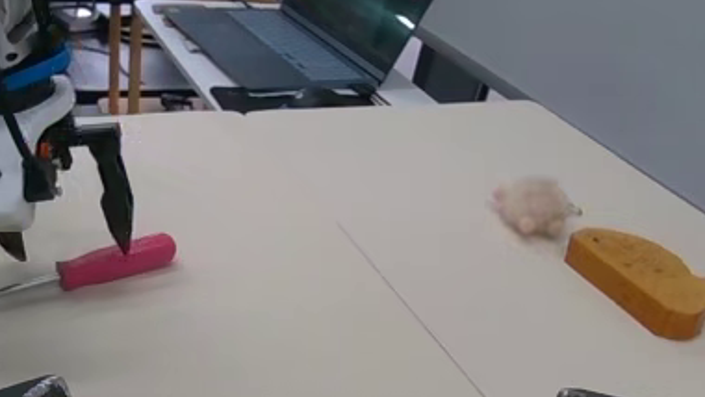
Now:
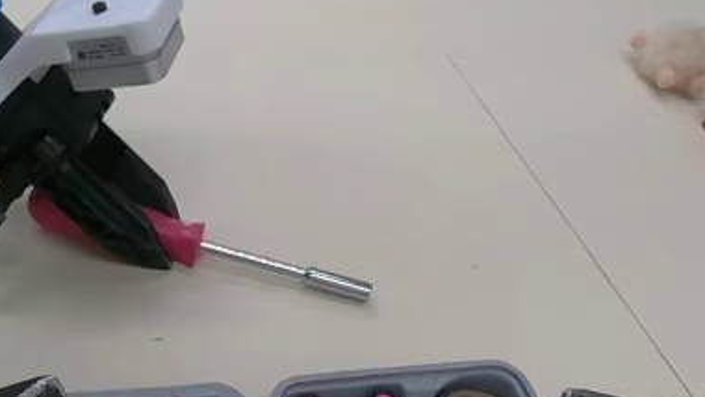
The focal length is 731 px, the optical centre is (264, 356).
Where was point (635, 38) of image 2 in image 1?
[497, 191]
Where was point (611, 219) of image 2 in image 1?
[493, 356]
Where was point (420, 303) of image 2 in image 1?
out of view
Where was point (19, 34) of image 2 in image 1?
moved
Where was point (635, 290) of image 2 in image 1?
out of view
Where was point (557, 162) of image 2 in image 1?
[441, 309]
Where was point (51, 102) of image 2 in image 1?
moved
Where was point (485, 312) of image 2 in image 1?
out of view
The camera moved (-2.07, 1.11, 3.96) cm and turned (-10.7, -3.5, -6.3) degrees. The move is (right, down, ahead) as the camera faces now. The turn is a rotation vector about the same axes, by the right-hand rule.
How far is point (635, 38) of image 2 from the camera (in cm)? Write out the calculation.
In image 1: (497, 191)
Lens distortion: small
With the camera's turn undone = (497, 191) rotated by (10.7, 3.5, 6.3) degrees = (589, 66)
Parallax in x = 589 - 635 = -46 px
Pixels from centre = 589 - 264 = 325 px
Depth = (focal length × move right - pixels from centre × move ahead) / parallax = (731 × (-2.07) - 325 × 3.96) / (-46) = (-1513.17 - 1287) / (-46) = -2800.17 / (-46) = 60.9 cm
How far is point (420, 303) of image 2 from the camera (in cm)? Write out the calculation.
In image 1: out of view, so can't triangulate
Depth by eye ≈ 36.9 cm
